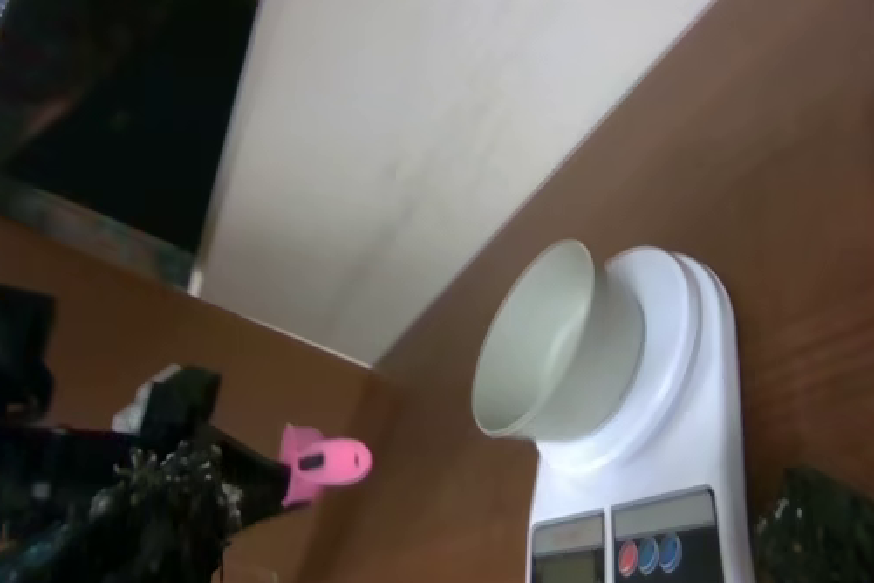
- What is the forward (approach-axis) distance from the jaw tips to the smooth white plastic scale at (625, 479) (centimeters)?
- About 15.0 cm.
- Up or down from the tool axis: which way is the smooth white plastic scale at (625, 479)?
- Move down.
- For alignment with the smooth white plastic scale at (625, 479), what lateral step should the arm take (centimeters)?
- My estimate is 6.2 cm to the right.
